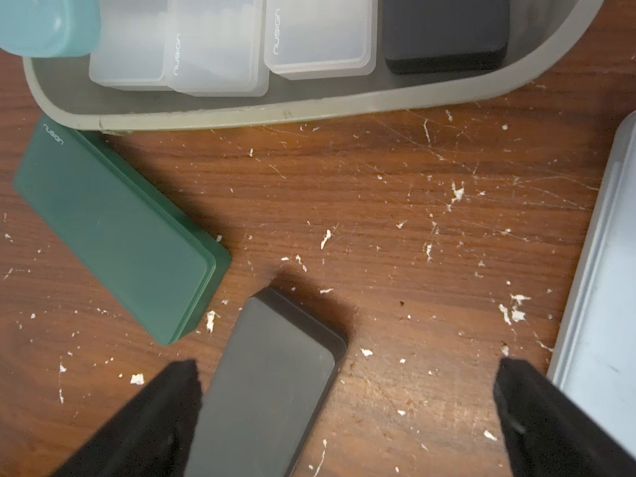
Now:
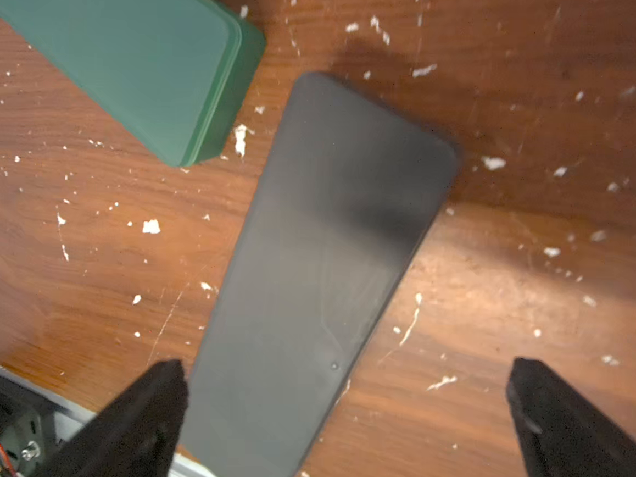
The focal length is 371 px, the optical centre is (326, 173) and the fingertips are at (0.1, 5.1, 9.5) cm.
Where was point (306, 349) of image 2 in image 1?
out of view
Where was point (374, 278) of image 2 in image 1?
[290, 433]
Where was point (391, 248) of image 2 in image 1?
[300, 413]
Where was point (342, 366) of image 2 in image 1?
out of view
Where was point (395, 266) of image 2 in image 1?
[306, 418]
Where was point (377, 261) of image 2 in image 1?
[292, 421]
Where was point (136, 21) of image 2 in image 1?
[147, 247]
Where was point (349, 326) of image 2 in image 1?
[274, 466]
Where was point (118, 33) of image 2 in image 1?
[134, 253]
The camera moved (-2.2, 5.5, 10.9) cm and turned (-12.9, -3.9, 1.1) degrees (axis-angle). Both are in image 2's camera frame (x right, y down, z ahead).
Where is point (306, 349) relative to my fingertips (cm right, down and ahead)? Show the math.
Same point in image 1: out of view, so can't triangulate
Depth ≈ 15.9 cm
Right of the camera ≈ -0.9 cm
Down from the camera ≈ 7.1 cm
From the fingertips = (right, down, depth) - fingertips = (-0.9, 7.1, 15.9) - (0.1, 5.1, 9.5) = (-1.0, 2.0, 6.4) cm
Would closing now pinch that exact spot? no
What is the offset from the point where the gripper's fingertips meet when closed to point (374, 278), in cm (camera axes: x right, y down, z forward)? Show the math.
Same point in image 1: (290, 433)
Lens distortion: small, but non-square pixels can throw off triangulation
Depth ≈ 14.3 cm
Right of the camera ≈ 1.9 cm
Down from the camera ≈ 3.8 cm
From the fingertips = (right, down, depth) - fingertips = (1.9, 3.8, 14.3) - (0.1, 5.1, 9.5) = (1.8, -1.3, 4.8) cm
Would closing now pinch that exact spot? no
